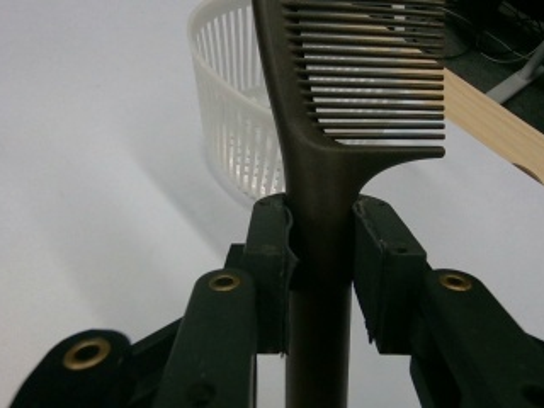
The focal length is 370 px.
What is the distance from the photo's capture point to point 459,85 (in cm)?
39.3

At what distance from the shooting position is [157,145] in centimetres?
28.9

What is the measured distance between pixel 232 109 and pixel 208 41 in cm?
7.8

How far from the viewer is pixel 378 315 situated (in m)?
0.07

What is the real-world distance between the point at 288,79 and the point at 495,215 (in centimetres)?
25.8

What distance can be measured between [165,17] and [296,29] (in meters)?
0.34

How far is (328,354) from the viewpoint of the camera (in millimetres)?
94

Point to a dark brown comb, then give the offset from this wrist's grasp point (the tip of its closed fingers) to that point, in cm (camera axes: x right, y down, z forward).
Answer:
(328, 138), offset (0.0, -2.2, -2.4)

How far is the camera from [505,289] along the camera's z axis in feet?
0.81

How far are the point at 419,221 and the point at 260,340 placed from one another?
0.738ft

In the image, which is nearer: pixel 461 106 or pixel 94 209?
pixel 94 209

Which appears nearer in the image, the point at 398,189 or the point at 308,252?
the point at 308,252

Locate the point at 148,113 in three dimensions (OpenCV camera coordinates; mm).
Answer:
(-101, -75, 307)

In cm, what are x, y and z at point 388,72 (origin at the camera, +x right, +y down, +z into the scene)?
(2.9, -3.2, 8.9)

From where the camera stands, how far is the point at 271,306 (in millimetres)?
75

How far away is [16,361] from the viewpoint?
0.20 meters

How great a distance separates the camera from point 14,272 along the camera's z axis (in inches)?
9.01

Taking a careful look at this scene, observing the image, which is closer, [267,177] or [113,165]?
[267,177]
